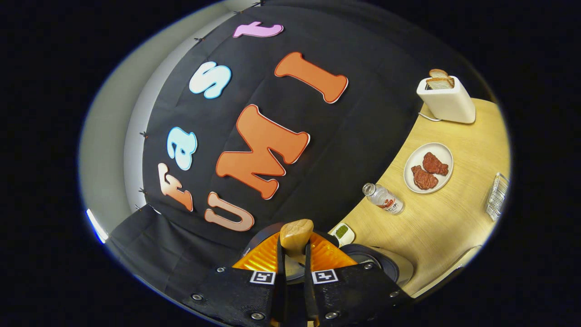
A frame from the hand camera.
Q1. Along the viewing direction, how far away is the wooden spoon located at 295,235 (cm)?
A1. It's about 10.5 cm away.

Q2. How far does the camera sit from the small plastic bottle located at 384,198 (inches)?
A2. 13.6 in or so.

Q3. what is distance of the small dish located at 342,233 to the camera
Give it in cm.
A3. It's roughly 59.5 cm from the lens.

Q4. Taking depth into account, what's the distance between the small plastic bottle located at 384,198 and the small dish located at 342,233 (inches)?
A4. Best guess: 14.1 in.

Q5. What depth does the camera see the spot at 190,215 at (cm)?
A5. The spot at 190,215 sits about 75.8 cm away.

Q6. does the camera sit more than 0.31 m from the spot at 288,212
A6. yes

